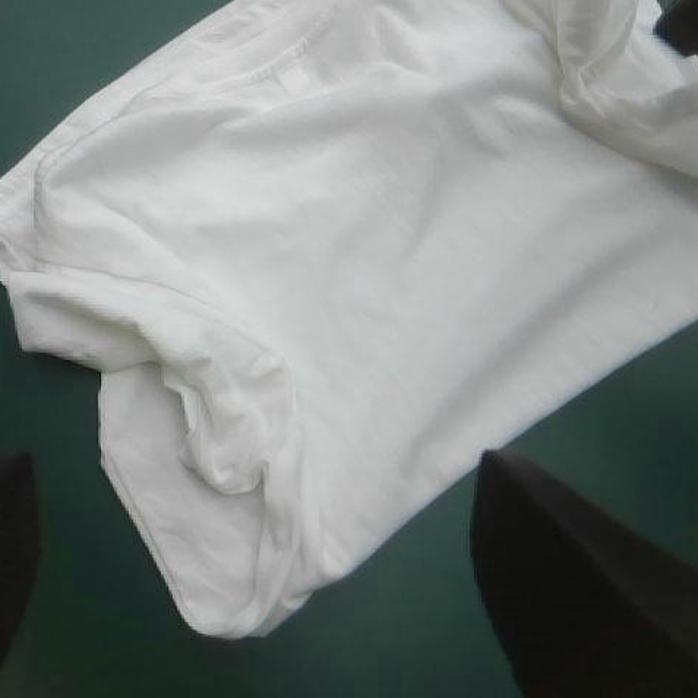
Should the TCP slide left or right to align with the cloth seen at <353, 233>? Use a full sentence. Compared with the jaws, the cloth seen at <353, 233> is off to the right.
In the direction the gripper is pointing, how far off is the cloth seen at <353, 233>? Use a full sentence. The along-axis distance from the fingertips to the cloth seen at <353, 233> works out to 29.0 centimeters.
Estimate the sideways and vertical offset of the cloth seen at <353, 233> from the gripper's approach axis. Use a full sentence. The in-plane displacement from the gripper axis to the cloth seen at <353, 233> amounts to 5.6 centimeters to the right and 3.0 centimeters down.
